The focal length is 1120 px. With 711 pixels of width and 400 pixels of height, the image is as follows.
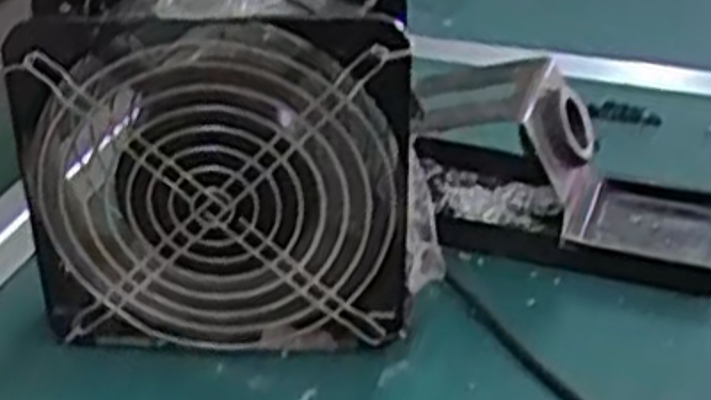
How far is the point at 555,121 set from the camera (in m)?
0.506

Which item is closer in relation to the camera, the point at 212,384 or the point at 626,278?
the point at 212,384

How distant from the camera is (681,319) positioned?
1.638 feet

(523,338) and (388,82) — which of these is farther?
(523,338)

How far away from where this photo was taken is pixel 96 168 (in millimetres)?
419

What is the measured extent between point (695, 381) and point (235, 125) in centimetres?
20.7

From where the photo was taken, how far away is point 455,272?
0.514 meters

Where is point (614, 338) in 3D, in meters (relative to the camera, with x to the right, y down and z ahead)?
(0.106, 0.057, 0.471)

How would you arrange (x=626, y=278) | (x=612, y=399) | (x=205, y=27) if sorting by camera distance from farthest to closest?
1. (x=626, y=278)
2. (x=612, y=399)
3. (x=205, y=27)

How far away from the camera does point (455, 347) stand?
0.464m

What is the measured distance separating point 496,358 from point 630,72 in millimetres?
286

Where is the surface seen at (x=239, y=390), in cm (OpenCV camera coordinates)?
(-4.7, 7.6, 44.6)

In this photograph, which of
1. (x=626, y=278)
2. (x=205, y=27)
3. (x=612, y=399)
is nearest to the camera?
(x=205, y=27)

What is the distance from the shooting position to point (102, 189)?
0.425 m

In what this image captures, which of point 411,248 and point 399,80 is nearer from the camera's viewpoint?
point 399,80

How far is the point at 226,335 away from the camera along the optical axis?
18.15 inches

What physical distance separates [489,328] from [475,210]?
0.082 m

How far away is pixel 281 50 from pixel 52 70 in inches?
3.32

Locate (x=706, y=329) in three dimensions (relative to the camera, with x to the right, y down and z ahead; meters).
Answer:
(0.150, 0.056, 0.493)

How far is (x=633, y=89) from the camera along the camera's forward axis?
67.5 cm

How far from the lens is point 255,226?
16.95 inches

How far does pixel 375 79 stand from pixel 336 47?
0.019 meters

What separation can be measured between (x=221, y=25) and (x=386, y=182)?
8.7 cm
